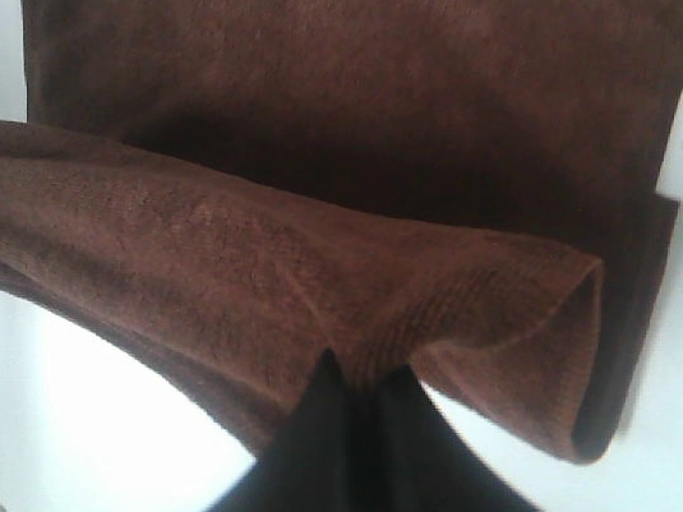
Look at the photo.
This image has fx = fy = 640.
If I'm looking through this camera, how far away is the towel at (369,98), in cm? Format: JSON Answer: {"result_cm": 21.0}
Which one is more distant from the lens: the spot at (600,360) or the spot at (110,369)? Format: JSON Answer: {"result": "spot at (110,369)"}
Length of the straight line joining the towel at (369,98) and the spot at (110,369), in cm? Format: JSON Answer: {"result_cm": 21.8}
